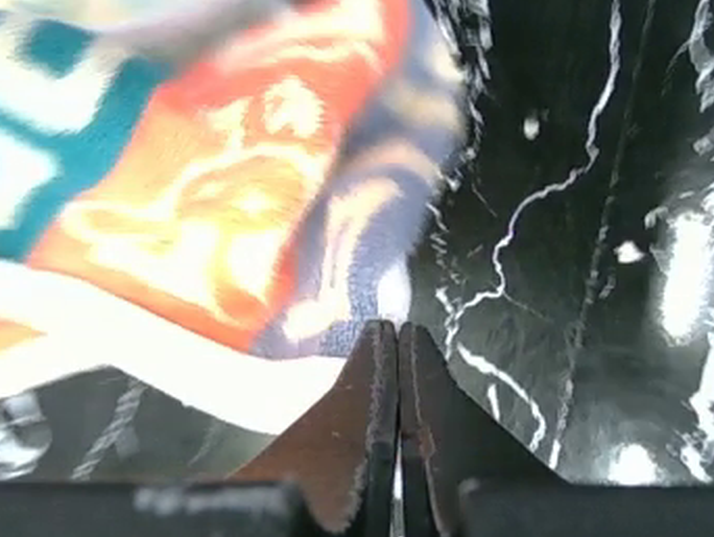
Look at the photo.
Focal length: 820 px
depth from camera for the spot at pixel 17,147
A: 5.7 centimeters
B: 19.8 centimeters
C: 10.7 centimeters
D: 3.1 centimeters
B
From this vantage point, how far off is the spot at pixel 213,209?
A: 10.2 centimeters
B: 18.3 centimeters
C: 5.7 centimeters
B
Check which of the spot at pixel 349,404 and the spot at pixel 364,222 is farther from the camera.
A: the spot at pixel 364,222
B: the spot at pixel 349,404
A
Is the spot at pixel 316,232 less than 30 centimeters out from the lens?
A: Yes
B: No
A
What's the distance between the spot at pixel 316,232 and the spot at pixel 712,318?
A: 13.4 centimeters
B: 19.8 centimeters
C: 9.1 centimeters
A
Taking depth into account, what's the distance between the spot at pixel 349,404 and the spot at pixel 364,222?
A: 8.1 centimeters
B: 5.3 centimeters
A
